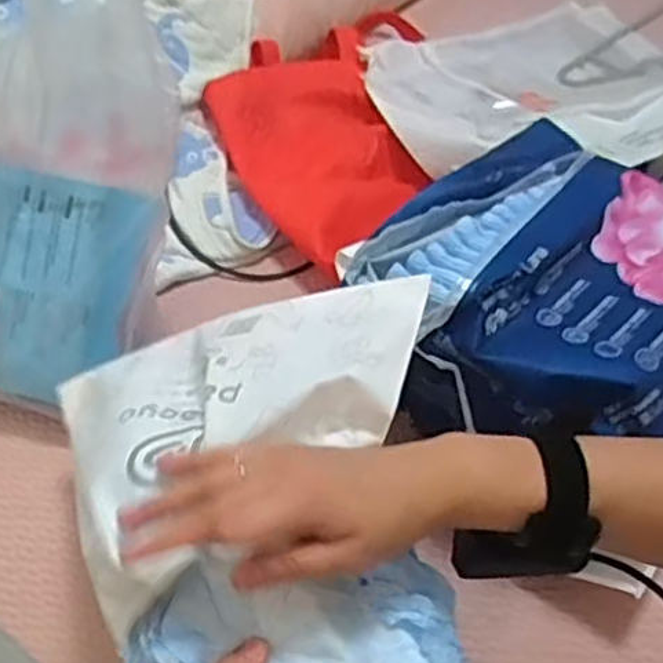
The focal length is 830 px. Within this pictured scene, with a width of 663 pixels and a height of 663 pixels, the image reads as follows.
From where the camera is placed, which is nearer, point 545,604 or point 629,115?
point 545,604

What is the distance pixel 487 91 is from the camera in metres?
0.91

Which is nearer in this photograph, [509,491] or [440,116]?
[509,491]

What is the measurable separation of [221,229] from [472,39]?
0.37 metres

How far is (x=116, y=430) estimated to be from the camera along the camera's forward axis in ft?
1.60

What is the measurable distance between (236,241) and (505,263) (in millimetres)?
317

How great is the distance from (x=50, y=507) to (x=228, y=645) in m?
0.29

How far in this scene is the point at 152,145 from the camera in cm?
65.1

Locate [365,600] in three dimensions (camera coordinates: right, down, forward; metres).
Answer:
(0.018, 0.140, 0.421)

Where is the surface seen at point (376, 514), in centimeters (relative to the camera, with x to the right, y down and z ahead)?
(2.1, 8.6, 38.3)

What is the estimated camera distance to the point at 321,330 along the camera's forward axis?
49.8 cm

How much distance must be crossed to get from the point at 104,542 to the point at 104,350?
0.910ft

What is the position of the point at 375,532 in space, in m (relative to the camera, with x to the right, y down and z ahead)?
(0.020, 0.094, 0.381)

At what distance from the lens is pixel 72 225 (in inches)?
25.08

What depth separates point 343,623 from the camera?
406mm

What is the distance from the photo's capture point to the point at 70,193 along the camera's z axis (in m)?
0.64

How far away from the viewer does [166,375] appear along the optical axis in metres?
0.54

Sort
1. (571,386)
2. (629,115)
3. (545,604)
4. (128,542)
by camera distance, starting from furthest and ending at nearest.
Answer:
(629,115)
(545,604)
(571,386)
(128,542)

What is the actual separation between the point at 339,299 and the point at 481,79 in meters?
0.51

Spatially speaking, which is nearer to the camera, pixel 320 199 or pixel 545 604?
pixel 545 604

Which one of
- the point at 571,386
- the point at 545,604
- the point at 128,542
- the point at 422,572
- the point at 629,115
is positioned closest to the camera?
the point at 128,542

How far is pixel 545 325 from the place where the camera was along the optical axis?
56.4 centimetres

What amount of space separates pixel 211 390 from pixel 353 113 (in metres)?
0.49
